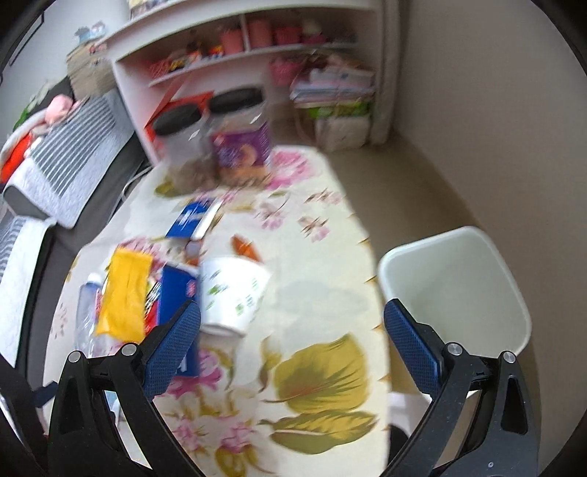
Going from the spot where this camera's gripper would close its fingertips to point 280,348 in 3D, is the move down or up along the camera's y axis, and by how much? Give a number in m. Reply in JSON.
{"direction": "down", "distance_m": 0.084}

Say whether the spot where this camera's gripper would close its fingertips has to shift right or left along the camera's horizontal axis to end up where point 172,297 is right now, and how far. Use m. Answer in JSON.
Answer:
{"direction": "left", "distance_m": 0.117}

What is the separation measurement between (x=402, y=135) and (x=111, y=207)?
1.312 metres

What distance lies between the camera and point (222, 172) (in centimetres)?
37.0

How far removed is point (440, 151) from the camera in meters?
0.623

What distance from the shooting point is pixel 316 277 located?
27.8cm

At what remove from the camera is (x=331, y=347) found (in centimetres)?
22.3

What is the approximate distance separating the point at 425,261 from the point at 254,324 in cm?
27.8

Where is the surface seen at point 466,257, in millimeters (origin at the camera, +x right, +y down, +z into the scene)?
(306, 32, 316)

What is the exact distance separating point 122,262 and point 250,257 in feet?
0.582

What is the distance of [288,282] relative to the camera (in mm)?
277

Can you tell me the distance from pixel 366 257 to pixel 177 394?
0.981 feet

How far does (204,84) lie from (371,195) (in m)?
0.989

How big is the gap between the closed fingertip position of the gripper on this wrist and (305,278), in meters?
0.150

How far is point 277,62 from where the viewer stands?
2.664 ft

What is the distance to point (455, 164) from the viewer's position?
22.27 inches

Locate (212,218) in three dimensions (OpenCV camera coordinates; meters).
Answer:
(-0.128, -0.033, 0.337)

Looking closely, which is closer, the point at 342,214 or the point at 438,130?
the point at 342,214

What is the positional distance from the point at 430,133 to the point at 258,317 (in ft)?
2.677

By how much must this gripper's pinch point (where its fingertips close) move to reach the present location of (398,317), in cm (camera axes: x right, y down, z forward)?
(4.5, -0.2, -4.1)

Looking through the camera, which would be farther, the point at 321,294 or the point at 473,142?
the point at 473,142

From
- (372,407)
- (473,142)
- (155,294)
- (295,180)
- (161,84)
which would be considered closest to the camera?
(372,407)

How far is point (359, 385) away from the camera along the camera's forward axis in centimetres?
19.3

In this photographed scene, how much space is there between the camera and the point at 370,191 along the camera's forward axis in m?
0.744

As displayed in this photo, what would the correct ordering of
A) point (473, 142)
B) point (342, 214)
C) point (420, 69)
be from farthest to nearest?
point (420, 69) > point (473, 142) > point (342, 214)

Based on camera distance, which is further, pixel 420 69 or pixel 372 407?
pixel 420 69

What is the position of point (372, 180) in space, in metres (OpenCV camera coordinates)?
(0.288, -0.216, 0.778)
